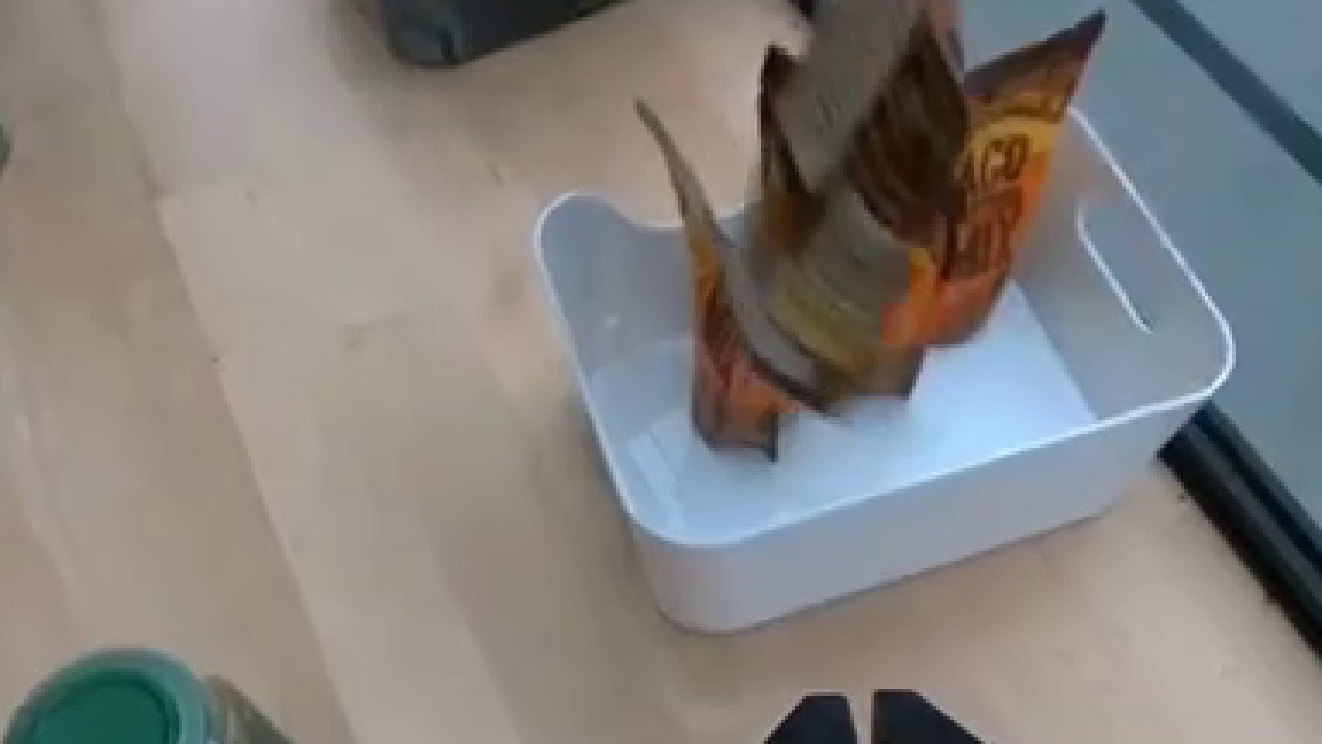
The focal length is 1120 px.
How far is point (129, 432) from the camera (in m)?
0.409
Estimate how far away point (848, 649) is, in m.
0.379
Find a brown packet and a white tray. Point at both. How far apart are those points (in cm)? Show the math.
Brown packet: at (1024, 87), depth ~ 36.0 cm
White tray: at (1106, 277), depth ~ 39.6 cm
Offset across the image ~ 6.5 cm
Depth offset = 39.6 - 36.0 = 3.6 cm
Straight-line distance = sqrt(offset across the image**2 + depth offset**2) = sqrt(6.5**2 + 3.6**2) = 7.4 cm
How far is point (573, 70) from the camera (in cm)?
50.7
